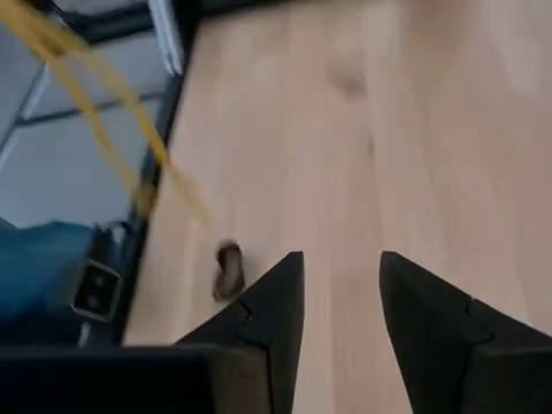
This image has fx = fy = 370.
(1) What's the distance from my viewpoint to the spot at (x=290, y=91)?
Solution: About 43.6 centimetres
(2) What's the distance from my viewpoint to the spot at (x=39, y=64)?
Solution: About 241.5 centimetres
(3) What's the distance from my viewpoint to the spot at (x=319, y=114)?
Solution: About 40.4 centimetres
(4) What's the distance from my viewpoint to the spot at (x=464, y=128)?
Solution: About 33.8 centimetres
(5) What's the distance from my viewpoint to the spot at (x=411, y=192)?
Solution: About 32.3 centimetres
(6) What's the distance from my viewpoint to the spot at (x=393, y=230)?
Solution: About 31.1 centimetres
